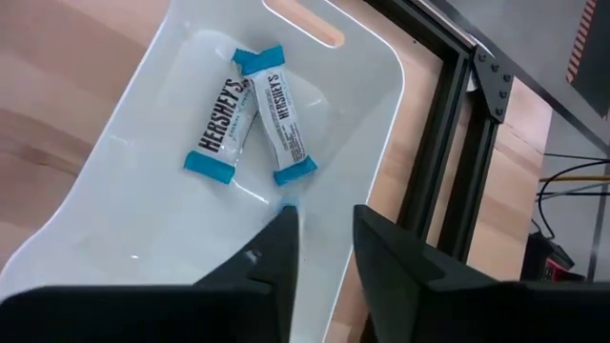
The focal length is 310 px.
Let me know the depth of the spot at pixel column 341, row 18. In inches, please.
7.2 in.
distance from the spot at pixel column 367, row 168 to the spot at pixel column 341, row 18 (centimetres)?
9.0 cm.
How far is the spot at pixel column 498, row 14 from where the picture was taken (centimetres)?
172.2 cm.
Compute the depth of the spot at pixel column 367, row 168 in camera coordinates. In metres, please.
0.189 m.
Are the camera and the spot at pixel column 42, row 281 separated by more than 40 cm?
No.
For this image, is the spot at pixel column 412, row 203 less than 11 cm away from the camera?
No.
